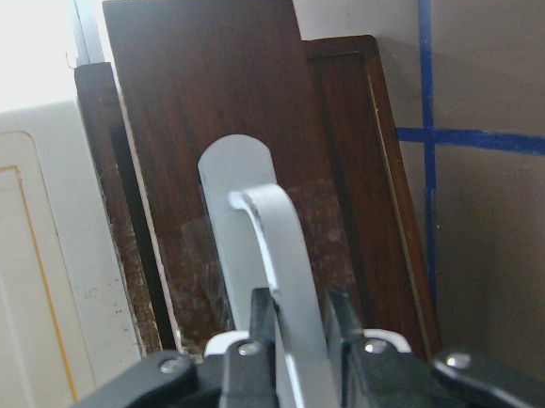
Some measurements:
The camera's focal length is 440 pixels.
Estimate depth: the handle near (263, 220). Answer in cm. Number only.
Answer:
14.6
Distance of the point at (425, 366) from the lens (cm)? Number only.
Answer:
11.3
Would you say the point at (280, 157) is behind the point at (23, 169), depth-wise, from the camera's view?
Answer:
No.
